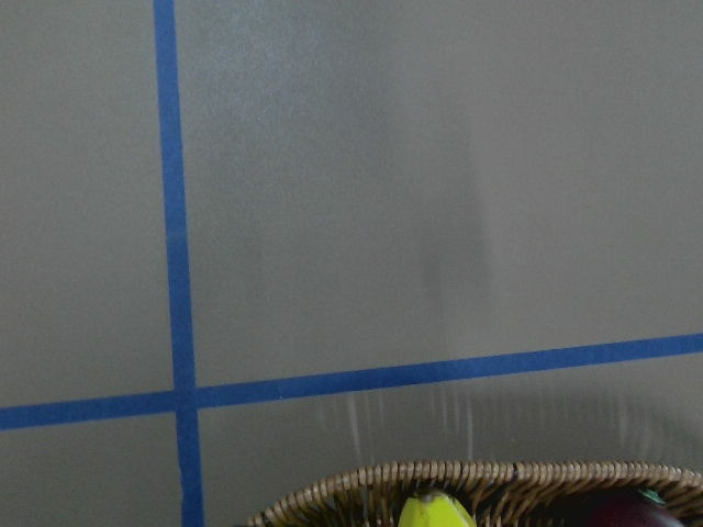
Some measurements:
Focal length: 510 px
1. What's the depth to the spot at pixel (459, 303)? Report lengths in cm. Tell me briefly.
The camera is separated from the spot at pixel (459, 303) by 25.5 centimeters.
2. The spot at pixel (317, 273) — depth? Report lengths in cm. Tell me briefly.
Along the camera's viewing axis, the spot at pixel (317, 273) is 24.9 centimeters out.
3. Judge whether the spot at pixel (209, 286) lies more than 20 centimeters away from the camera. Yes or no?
yes
